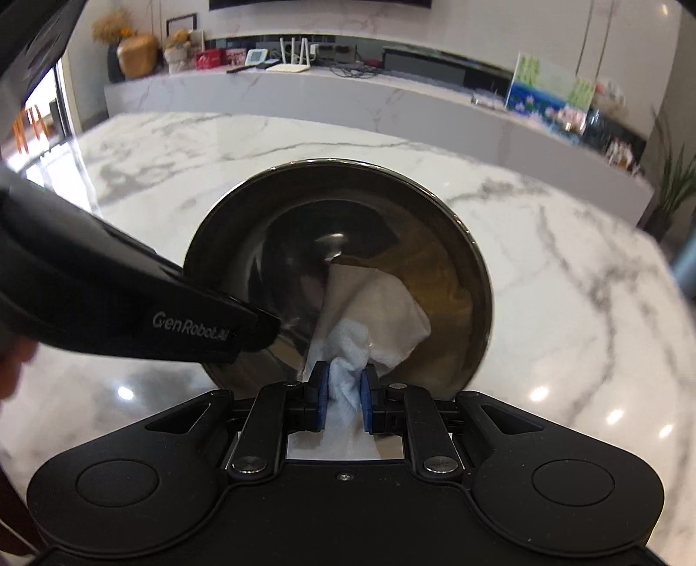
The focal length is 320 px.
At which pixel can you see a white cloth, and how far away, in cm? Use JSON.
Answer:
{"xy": [348, 348], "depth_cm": 13.6}

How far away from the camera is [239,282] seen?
0.138 meters

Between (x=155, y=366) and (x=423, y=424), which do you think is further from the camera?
(x=155, y=366)

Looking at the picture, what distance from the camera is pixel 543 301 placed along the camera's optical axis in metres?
0.245

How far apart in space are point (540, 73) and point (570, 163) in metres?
0.440

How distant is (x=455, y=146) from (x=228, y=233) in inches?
53.47

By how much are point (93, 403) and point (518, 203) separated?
46.3 cm

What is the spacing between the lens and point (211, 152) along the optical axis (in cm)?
38.5

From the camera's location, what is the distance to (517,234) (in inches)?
12.10

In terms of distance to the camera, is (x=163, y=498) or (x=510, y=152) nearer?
(x=163, y=498)

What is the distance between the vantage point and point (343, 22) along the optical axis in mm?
1180

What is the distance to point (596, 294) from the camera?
0.257m

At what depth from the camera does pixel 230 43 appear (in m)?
1.419

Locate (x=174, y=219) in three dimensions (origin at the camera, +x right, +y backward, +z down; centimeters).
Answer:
(-16.7, -28.1, -7.1)

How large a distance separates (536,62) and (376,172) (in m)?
1.553

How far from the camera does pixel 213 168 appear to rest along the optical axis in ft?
1.157

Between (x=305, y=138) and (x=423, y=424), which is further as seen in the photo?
(x=305, y=138)

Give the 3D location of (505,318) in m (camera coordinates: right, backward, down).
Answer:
(0.122, -0.228, 0.020)
